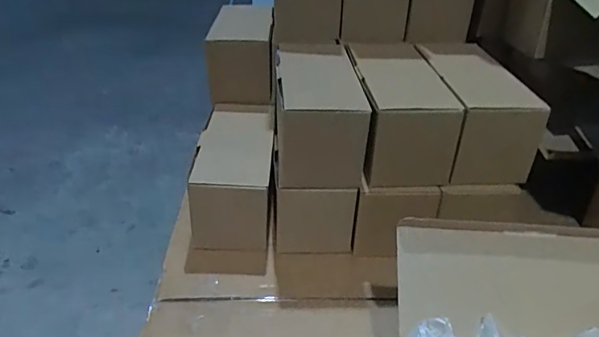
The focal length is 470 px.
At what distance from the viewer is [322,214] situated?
1.766 ft

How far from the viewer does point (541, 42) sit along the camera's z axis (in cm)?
61.6

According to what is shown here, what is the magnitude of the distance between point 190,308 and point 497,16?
59.9 cm

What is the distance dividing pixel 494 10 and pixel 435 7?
8.7 centimetres

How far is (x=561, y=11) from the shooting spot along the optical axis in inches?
22.61

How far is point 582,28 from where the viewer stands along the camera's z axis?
0.573m

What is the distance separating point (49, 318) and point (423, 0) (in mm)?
1369

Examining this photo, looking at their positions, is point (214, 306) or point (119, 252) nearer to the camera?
point (214, 306)

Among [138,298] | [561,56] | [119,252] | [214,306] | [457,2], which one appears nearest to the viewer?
[214,306]

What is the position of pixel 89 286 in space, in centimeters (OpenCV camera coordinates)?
(-68.1, 38.3, 151.7)

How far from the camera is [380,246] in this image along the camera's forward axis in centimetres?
55.7

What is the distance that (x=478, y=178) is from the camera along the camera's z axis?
0.531 m

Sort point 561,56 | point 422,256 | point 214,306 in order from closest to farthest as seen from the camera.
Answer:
point 422,256
point 214,306
point 561,56

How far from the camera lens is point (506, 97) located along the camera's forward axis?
55.8 cm

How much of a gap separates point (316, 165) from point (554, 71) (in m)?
0.350

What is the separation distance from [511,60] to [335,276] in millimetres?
417

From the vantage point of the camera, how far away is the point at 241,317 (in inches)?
19.31

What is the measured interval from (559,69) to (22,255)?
170.6 centimetres

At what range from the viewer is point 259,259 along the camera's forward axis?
0.576 meters

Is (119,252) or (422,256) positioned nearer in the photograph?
(422,256)

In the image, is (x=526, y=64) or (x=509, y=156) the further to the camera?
(x=526, y=64)

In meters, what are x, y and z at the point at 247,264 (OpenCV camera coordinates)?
(-0.064, 0.119, 0.579)

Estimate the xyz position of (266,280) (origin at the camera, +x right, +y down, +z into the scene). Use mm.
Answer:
(-37, 126, 525)
